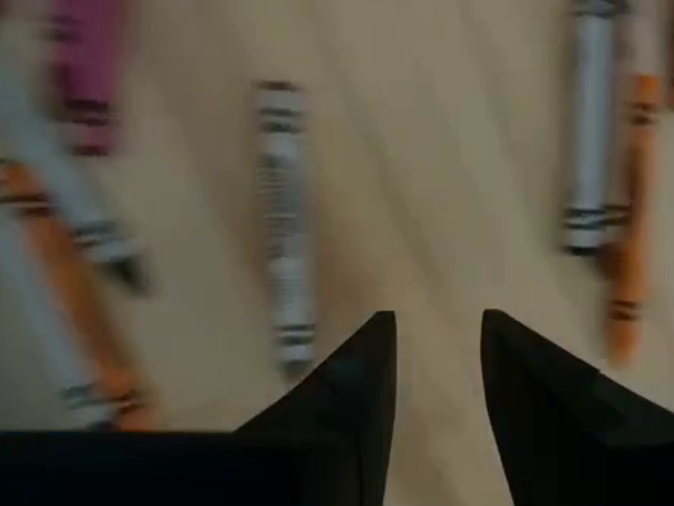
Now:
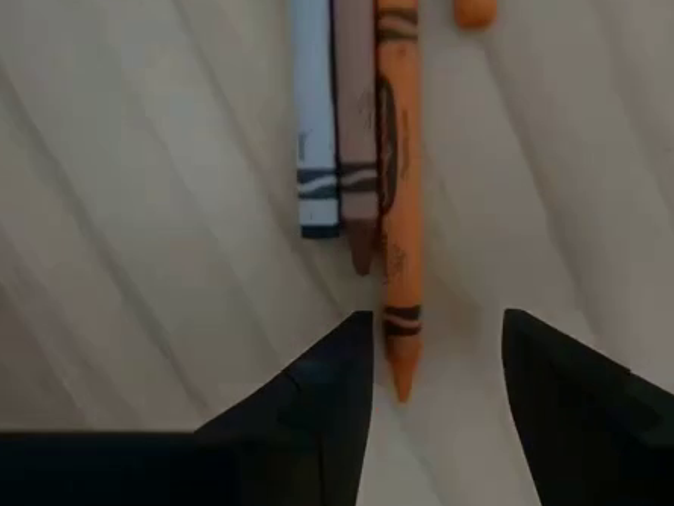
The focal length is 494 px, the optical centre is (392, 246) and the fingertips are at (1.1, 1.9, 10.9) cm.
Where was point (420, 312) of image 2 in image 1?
[642, 304]
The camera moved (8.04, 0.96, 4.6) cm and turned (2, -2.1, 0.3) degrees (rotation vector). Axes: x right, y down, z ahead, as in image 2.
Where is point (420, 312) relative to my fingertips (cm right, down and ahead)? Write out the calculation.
In image 1: (642, 304)
Lens distortion: small
Corrected for the turn = (642, 304) rotated by (-2, 2.1, -0.3) degrees = (667, 321)
Shift in x = 667 - 420 = 247 px
Pixels from centre = 667 - 392 = 275 px
Depth = (focal length * move right - pixels from centre * move ahead) / shift = (494 * 8.04 - 275 * 4.6) / 247 = (3971.76 - 1265) / 247 = 2706.76 / 247 = 11.0 cm
Right of the camera = (x - centre x) * depth / focal length = (420 - 392) * 11.0 / 494 = 0.6 cm
Down from the camera = (y - centre y) * depth / focal length = (312 - 246) * 11.0 / 494 = 1.5 cm
Offset = (right, down, depth) - fingertips = (0.6, 1.5, 11.0) - (1.1, 1.9, 10.9) = (-0.5, -0.4, 0.1) cm
Between the fingers? yes
